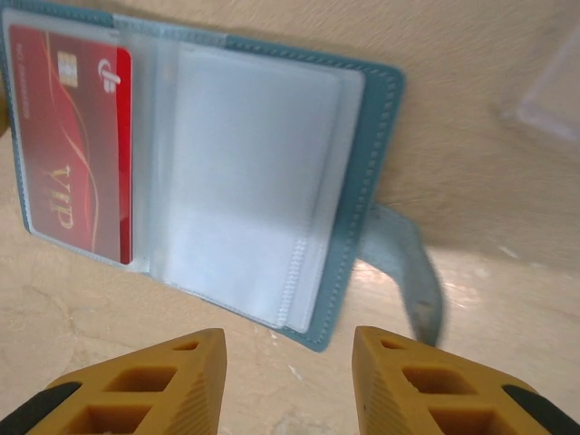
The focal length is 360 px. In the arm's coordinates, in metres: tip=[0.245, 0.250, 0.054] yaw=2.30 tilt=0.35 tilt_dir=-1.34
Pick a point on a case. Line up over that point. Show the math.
Case: at (206, 162)
Going straight down, the gripper lands at: (323, 278)
Error right in the image ≈ -0.044 m
Error up in the image ≈ 0.041 m
Image right, in the arm's axes = (cos(yaw), sin(yaw)) = (cos(2.30), sin(2.30)) = (-0.666, 0.746)
Image up, in the arm's axes = (-sin(yaw), cos(yaw)) = (-0.746, -0.666)
Move = error right × image right + error up × image up = -0.044 × (-0.666, 0.746) + 0.041 × (-0.746, -0.666) = (-0.001, -0.060) m
Target = tip + move = (0.245, 0.250) + (-0.001, -0.060) = (0.244, 0.190) m
Length of the move = √((-0.001)² + (-0.060)²) = 0.060 m
Already lined up (within 0.02 m)? 0.060 ≥ 0.02, so no
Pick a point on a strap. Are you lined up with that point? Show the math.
Strap: at (391, 246)
Going straight down, the gripper lands at: (323, 278)
Error right in the image ≈ 0.023 m
Error up in the image ≈ 0.013 m
Image right, in the arm's axes = (cos(yaw), sin(yaw)) = (cos(2.30), sin(2.30)) = (-0.666, 0.746)
Image up, in the arm's axes = (-sin(yaw), cos(yaw)) = (-0.746, -0.666)
Move = error right × image right + error up × image up = 0.023 × (-0.666, 0.746) + 0.013 × (-0.746, -0.666) = (-0.025, 0.008) m
Target = tip + move = (0.245, 0.250) + (-0.025, 0.008) = (0.220, 0.258) m
Length of the move = √((-0.025)² + 0.008²) = 0.026 m
Lined up (within 0.02 m)? 0.026 ≥ 0.02, so no
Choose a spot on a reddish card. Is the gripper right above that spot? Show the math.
Reddish card: at (71, 81)
Going straight down, the gripper lands at: (323, 278)
Error right in the image ≈ -0.095 m
Error up in the image ≈ 0.070 m
Image right, in the arm's axes = (cos(yaw), sin(yaw)) = (cos(2.30), sin(2.30)) = (-0.666, 0.746)
Image up, in the arm's axes = (-sin(yaw), cos(yaw)) = (-0.746, -0.666)
Move = error right × image right + error up × image up = -0.095 × (-0.666, 0.746) + 0.070 × (-0.746, -0.666) = (0.011, -0.117) m
Target = tip + move = (0.245, 0.250) + (0.011, -0.117) = (0.256, 0.133) m
Length of the move = √(0.011² + (-0.117)²) = 0.118 m
Lined up (within 0.02 m)? 0.118 ≥ 0.02, so no
